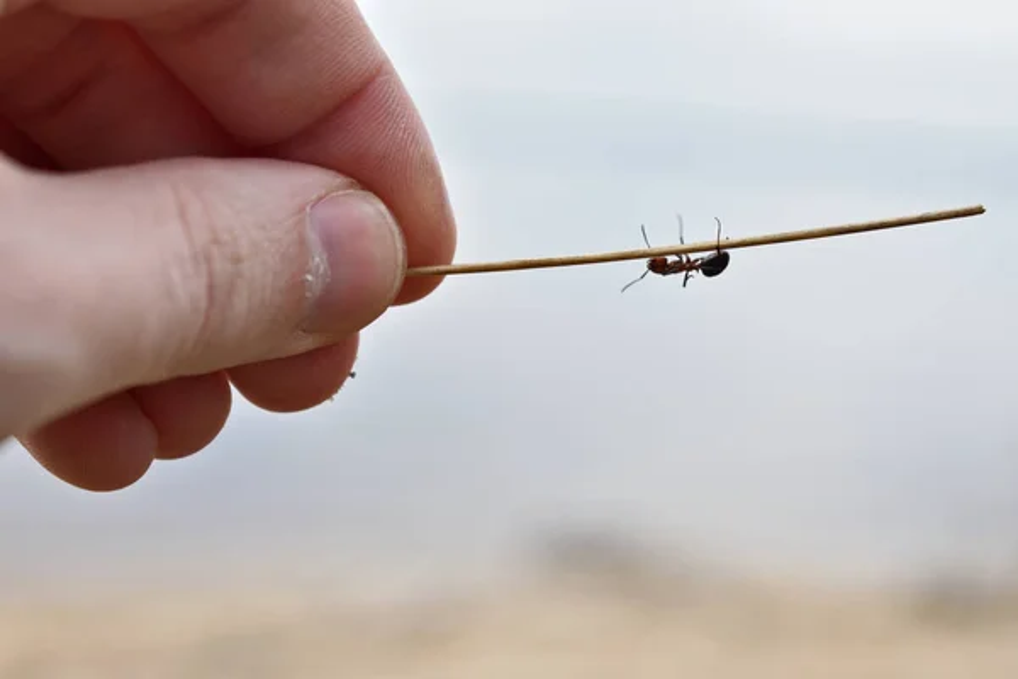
Input: What length does the ant at <686, 260> have?
Output: 0.5 inches
Input: what depth is the ant at <686, 260> at
Output: 7.7 inches
